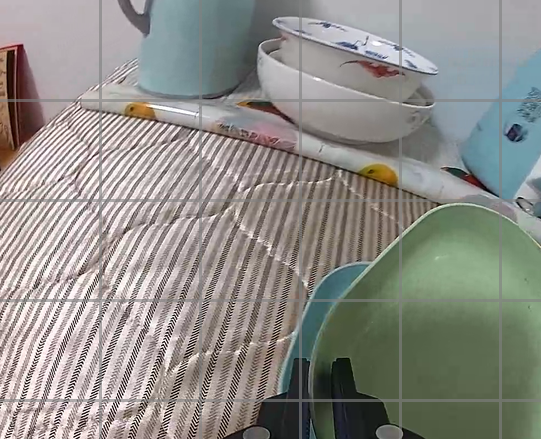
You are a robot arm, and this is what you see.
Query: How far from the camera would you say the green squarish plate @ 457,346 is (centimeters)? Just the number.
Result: 12.8
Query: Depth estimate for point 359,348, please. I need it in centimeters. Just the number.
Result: 12.1
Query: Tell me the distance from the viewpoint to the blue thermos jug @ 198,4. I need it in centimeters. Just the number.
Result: 28.9
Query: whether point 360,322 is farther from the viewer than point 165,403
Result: No
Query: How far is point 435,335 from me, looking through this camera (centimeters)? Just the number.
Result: 12.9
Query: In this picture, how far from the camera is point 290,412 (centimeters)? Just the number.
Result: 8.0
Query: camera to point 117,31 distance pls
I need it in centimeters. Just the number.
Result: 44.0
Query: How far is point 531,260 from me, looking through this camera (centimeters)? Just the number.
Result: 13.1
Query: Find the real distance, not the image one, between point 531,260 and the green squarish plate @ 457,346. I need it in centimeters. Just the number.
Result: 5.9
